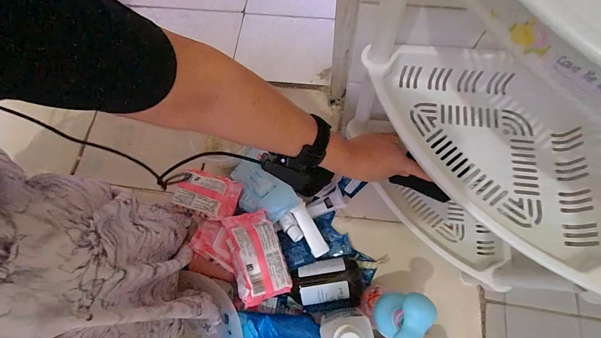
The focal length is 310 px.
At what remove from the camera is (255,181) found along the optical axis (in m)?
0.620

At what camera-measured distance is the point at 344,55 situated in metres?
0.592

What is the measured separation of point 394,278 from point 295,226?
228mm

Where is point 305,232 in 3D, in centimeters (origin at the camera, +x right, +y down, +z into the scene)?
(1.1, 12.4, 60.1)

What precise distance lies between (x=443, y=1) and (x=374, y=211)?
42.7 centimetres

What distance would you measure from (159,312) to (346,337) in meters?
0.232

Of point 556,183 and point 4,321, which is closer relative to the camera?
point 4,321

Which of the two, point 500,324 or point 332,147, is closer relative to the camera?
point 332,147

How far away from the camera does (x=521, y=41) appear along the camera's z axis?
0.181 meters

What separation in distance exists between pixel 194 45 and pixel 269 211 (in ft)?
1.209

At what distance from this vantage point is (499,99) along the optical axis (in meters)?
0.421

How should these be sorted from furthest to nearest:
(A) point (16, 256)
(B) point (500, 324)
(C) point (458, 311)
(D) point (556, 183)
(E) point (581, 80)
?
(C) point (458, 311), (B) point (500, 324), (D) point (556, 183), (A) point (16, 256), (E) point (581, 80)

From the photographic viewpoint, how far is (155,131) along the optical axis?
0.780 m

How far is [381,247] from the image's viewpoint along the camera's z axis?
0.636 meters

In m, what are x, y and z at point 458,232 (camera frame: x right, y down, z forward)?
(0.296, 0.119, 0.577)

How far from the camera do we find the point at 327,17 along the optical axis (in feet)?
2.687

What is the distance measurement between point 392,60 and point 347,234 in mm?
373

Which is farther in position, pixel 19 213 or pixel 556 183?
pixel 556 183

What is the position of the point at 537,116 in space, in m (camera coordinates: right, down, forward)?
(0.321, -0.070, 0.417)

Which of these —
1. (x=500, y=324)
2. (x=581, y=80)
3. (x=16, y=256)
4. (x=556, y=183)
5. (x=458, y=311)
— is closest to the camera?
(x=581, y=80)

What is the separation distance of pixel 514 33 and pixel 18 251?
32.8 cm

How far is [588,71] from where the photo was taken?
6.17 inches

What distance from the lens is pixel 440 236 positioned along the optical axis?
1.901 ft
